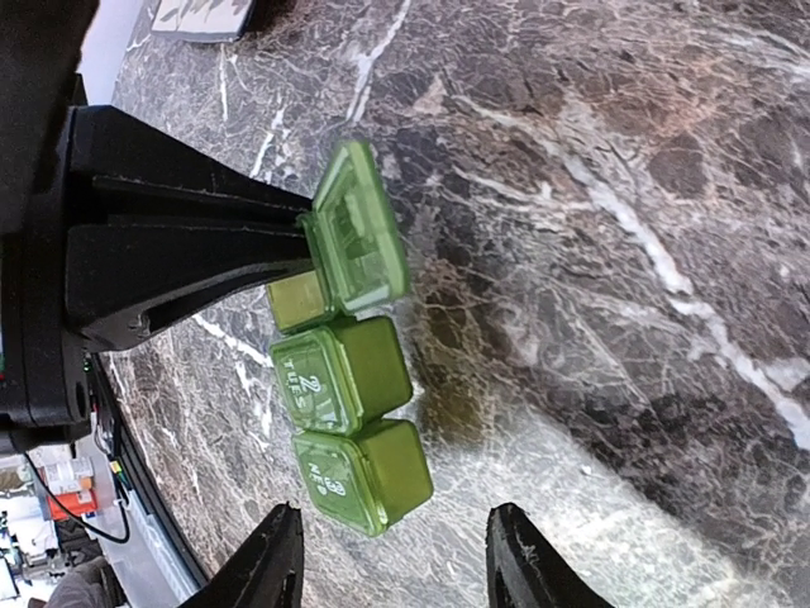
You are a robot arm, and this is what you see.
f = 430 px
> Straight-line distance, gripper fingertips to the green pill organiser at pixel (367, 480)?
Around 1.4 cm, I'd say.
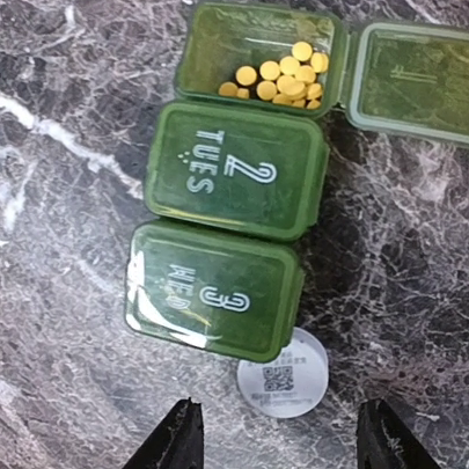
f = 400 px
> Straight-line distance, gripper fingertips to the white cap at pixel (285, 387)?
Around 1.1 cm, I'd say.
